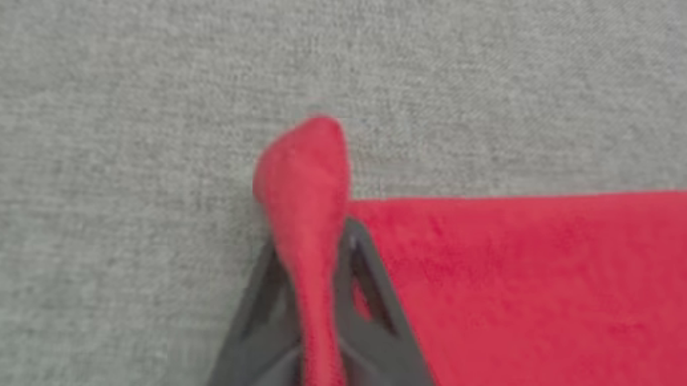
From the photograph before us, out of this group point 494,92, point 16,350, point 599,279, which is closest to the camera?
point 16,350

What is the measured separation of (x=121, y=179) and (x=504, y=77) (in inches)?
3.28

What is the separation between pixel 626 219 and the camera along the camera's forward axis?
12.2cm

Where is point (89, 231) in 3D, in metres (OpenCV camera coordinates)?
(-0.040, 0.006, 0.102)

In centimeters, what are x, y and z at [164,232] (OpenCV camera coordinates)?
(-2.9, 0.6, 10.4)

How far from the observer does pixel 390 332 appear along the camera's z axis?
84 mm

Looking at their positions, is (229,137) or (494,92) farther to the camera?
(494,92)

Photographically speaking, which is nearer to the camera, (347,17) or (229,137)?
(229,137)

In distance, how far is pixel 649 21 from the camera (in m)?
0.168

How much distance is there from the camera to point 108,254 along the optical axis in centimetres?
10.0

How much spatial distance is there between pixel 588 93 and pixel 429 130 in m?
0.042

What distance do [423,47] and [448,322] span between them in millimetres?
66

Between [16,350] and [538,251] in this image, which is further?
[538,251]

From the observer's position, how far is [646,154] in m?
0.137

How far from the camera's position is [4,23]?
12.5cm

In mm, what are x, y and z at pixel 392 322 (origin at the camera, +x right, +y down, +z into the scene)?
(6, 17, 86)

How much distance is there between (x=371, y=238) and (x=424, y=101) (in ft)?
0.124

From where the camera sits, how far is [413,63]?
0.140 meters

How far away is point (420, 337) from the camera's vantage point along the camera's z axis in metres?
0.103

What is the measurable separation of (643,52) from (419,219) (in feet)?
0.279

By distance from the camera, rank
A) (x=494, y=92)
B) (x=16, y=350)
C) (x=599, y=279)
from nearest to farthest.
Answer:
(x=16, y=350), (x=599, y=279), (x=494, y=92)

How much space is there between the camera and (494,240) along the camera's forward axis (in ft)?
0.375

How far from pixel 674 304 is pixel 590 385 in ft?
0.080
